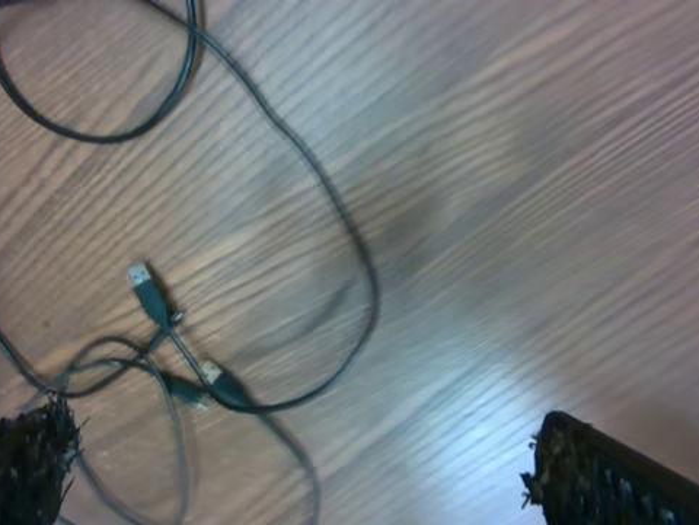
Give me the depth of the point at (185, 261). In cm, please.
roughly 31.3 cm
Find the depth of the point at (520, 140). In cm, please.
roughly 30.3 cm
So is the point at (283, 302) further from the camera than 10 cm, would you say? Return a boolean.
true
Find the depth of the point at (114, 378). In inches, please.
roughly 13.0 in
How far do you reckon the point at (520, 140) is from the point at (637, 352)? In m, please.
roughly 0.162 m
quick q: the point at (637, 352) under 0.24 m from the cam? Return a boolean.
false
